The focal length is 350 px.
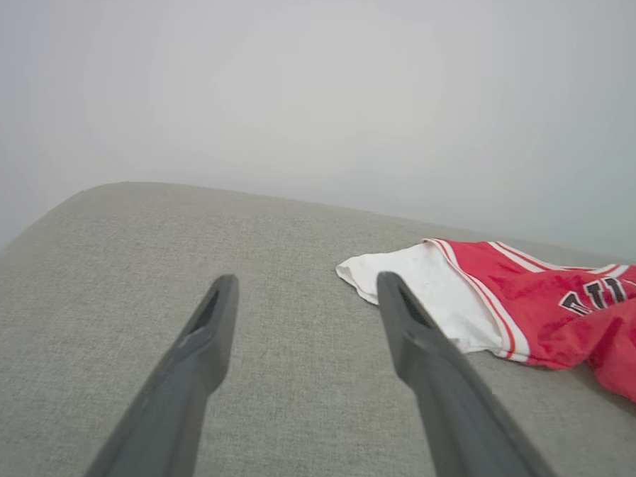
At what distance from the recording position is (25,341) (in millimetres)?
232

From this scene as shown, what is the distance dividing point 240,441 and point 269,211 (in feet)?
0.853

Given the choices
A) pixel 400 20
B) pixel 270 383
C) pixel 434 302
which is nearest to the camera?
pixel 270 383

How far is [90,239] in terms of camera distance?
0.331 metres

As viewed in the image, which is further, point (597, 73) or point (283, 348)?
point (597, 73)

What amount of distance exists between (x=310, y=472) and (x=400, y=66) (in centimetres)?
47.7

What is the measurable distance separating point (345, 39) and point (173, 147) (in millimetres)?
300

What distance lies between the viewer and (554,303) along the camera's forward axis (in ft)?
0.947

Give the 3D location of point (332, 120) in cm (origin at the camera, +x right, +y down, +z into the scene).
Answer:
(2.0, -17.6, 51.2)

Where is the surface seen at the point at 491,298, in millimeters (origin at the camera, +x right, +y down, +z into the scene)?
(143, 50, 291)

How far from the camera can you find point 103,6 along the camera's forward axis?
0.421 m

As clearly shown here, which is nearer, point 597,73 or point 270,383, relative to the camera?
point 270,383

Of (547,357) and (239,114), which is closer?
(547,357)

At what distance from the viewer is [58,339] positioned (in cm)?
23.5

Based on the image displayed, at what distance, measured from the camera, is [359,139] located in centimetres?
53.0

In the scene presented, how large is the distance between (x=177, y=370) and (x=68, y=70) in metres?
0.572

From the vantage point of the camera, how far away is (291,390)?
224mm

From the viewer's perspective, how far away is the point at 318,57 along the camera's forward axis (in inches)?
18.26

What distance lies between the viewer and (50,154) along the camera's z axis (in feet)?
1.742

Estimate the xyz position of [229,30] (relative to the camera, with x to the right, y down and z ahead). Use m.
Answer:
(-0.116, -0.273, 0.442)

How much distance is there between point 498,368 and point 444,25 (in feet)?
1.382

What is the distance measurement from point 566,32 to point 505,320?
0.432m

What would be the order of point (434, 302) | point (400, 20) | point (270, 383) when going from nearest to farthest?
point (270, 383) < point (434, 302) < point (400, 20)
